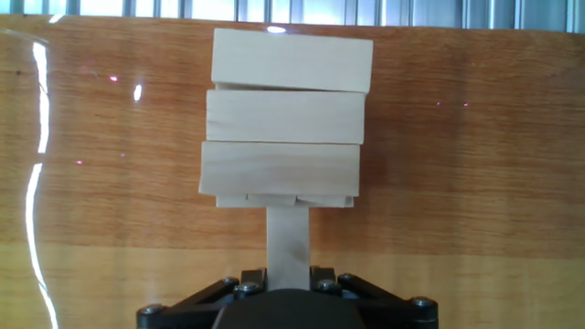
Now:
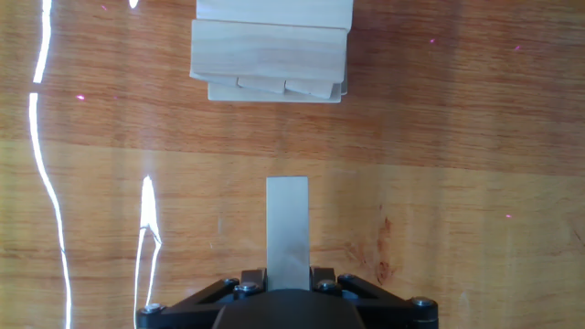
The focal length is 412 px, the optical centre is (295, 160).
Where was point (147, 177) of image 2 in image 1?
[150, 277]
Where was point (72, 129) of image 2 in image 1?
[72, 230]
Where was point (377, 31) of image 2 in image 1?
[382, 120]
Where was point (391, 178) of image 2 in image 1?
[405, 268]
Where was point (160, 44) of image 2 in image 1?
[163, 140]
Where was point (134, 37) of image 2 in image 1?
[137, 135]
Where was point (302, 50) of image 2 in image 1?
[314, 166]
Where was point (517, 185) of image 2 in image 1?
[535, 270]
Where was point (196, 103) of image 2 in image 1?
[201, 198]
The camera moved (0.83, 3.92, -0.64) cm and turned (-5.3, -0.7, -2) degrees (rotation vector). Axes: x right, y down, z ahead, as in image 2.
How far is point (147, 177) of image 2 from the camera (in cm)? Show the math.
In image 1: (150, 277)
Lens distortion: small
Corrected for the turn = (150, 277) rotated by (5.3, 0.7, 2) degrees = (155, 231)
Parallax in y = 231 − 177 = 54 px
Pixels from centre = 231 − 160 = 71 px
Depth = (focal length × move down − pixels from centre × move ahead) / parallax = (412 × 3.92 − 71 × (-0.64)) / 54 = (1615.04 − (-45.44)) / 54 = 1660.48 / 54 = 30.7 cm
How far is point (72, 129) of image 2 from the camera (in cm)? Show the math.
In image 1: (72, 230)
Lens distortion: small
Corrected for the turn = (72, 230) rotated by (5.3, 0.7, 2) degrees = (79, 183)
Parallax in y = 183 − 129 = 54 px
Pixels from centre = 183 − 160 = 23 px
Depth = (focal length × move down − pixels from centre × move ahead) / parallax = (412 × 3.92 − 23 × (-0.64)) / 54 = (1615.04 − (-14.72)) / 54 = 1629.76 / 54 = 30.2 cm
